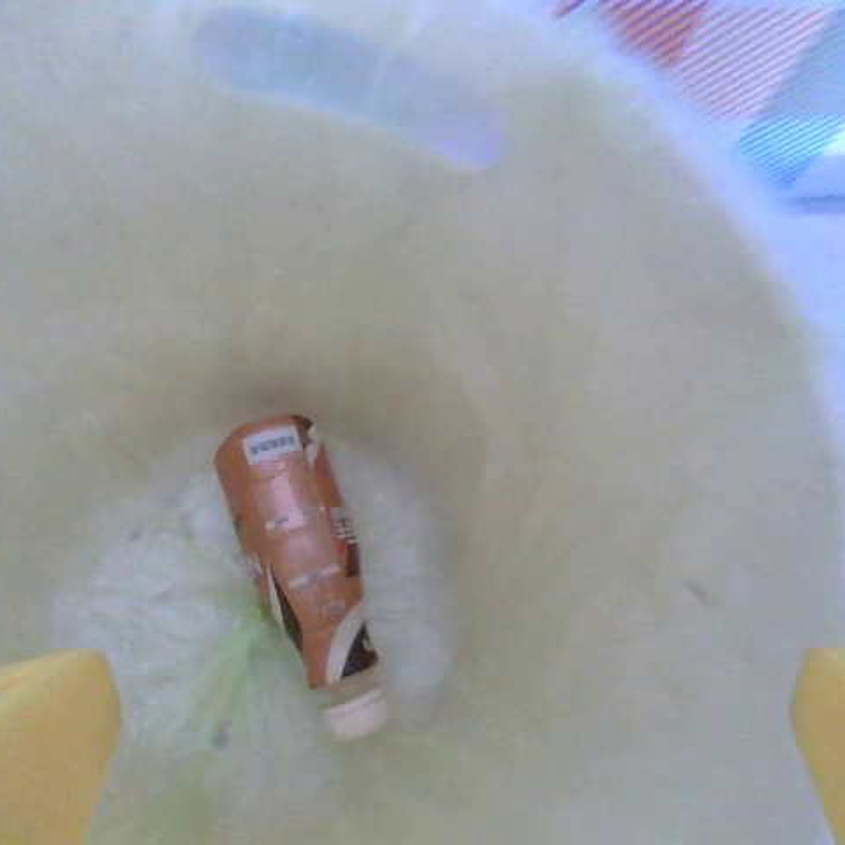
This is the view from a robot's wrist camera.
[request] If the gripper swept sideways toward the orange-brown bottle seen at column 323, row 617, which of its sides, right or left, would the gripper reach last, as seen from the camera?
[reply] left
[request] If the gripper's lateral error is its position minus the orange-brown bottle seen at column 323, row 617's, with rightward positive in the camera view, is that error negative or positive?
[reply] positive
